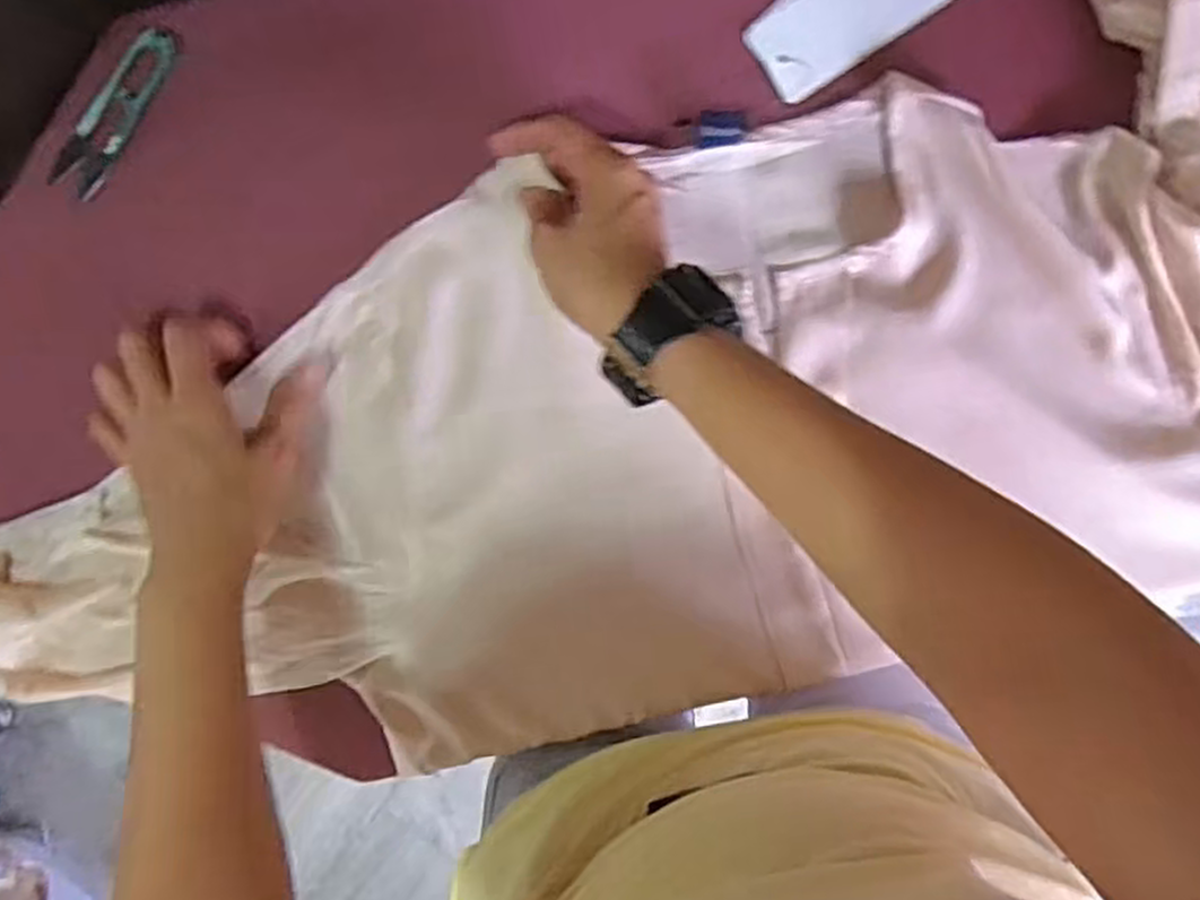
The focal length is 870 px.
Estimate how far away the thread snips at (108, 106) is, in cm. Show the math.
Edges: (173, 29), (75, 193)
Actual span: about 10.1 cm
Span in the image = sqrt((173 - 75)^2 + (193 - 29)^2) = 191 px
Depth = focal length * actual span / span in the image = 870 * 10.1 / 191 = 46.0 cm
